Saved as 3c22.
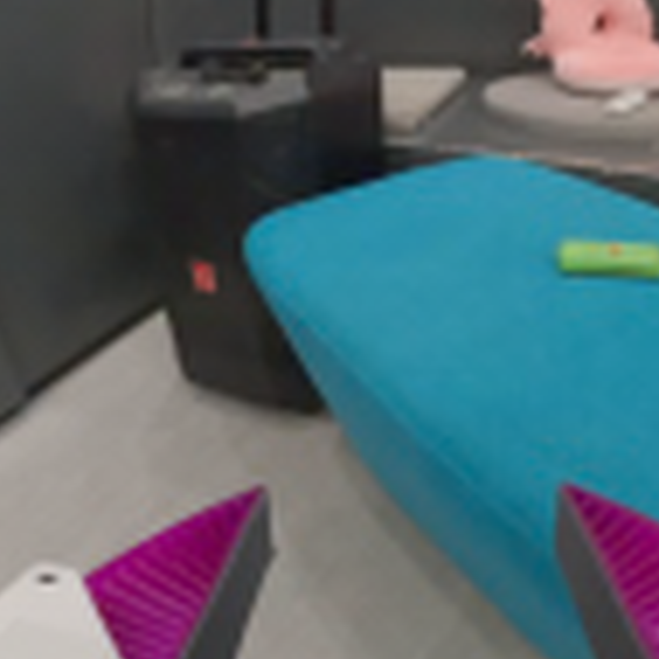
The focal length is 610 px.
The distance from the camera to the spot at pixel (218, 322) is 99.3 cm.
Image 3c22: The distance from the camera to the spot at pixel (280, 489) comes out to 95.3 cm.
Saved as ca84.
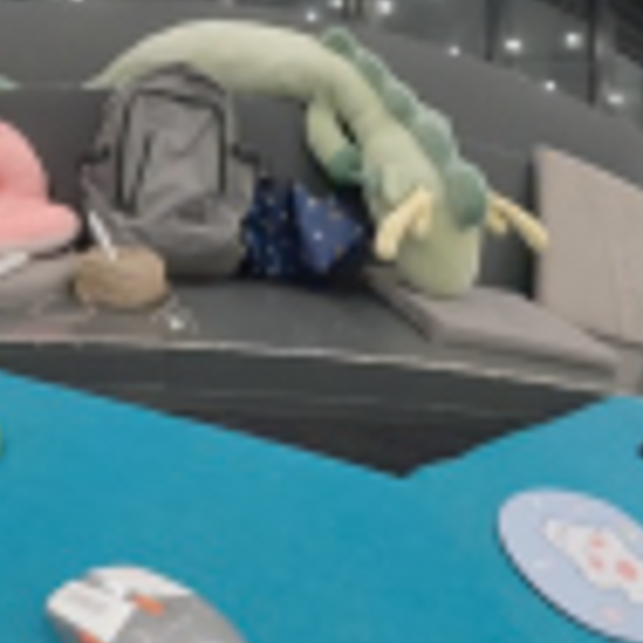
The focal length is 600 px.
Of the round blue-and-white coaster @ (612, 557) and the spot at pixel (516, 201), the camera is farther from the spot at pixel (516, 201).
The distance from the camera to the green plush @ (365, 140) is 122.2 cm.
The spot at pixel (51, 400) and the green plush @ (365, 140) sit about 90.0 cm from each other.
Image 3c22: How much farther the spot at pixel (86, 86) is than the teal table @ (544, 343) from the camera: 55.6 cm.
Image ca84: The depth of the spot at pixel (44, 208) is 107.0 cm.
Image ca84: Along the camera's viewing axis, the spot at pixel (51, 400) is 53.7 cm out.
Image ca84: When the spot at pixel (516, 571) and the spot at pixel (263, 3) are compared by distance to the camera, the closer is the spot at pixel (516, 571).
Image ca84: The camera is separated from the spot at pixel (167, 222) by 107.6 cm.
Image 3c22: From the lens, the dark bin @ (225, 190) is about 82.2 cm away.
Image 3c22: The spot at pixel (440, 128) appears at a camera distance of 106.2 cm.
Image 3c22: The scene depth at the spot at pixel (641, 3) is 106.8 cm.
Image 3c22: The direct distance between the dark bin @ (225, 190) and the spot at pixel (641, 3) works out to 100.5 cm.
